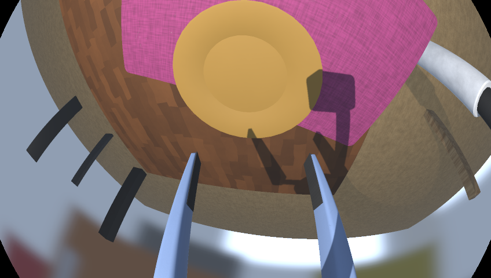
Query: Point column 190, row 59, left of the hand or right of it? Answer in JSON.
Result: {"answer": "left"}
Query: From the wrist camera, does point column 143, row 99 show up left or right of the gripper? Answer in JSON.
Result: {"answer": "left"}
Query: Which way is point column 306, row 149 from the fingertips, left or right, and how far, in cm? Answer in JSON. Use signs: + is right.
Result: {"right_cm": 10}
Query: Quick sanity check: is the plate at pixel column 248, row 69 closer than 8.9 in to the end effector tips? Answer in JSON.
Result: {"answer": true}
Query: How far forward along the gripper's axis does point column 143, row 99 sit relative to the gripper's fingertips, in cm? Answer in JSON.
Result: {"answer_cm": 16}
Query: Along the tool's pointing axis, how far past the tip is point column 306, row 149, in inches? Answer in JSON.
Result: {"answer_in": 4}
